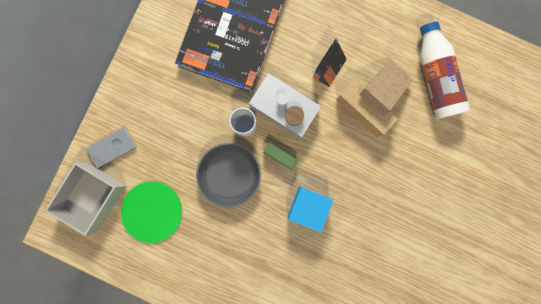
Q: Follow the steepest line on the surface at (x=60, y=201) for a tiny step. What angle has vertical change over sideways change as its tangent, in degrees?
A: 89
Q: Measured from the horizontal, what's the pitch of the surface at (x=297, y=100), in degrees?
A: 0
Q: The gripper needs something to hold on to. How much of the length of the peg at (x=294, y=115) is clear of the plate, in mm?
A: 15
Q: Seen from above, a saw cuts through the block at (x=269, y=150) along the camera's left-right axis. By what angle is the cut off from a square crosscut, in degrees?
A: 57
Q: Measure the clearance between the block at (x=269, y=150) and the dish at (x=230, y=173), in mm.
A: 15
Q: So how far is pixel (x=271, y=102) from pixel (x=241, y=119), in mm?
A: 67
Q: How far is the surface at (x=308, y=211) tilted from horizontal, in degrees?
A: 0
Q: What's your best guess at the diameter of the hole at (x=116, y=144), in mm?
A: 19
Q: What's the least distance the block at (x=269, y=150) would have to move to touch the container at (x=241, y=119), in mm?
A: 31
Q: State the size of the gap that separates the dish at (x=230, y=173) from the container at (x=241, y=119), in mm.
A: 15
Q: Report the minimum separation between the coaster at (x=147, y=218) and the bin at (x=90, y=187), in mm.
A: 9
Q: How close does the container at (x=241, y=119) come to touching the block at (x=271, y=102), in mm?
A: 10
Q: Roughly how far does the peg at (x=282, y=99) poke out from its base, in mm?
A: 20
